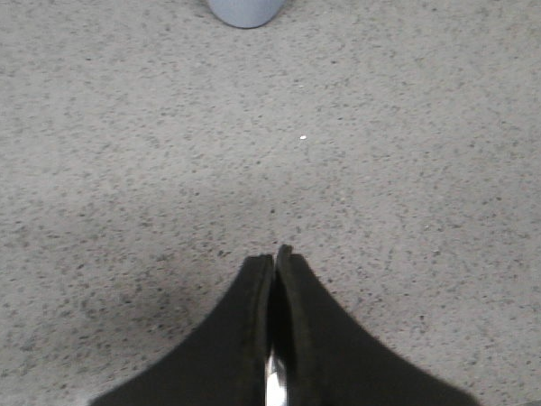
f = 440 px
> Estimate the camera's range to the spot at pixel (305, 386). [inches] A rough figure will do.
Depth: 3 inches.
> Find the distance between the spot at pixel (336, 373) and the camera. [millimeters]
The camera is 67 millimeters from the spot at pixel (336, 373).
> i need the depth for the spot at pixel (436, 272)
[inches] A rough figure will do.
Close to 11 inches.
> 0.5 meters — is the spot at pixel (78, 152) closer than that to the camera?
Yes
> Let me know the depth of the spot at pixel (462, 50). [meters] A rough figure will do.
It's 0.33 meters away.
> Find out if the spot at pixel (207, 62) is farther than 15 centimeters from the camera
Yes
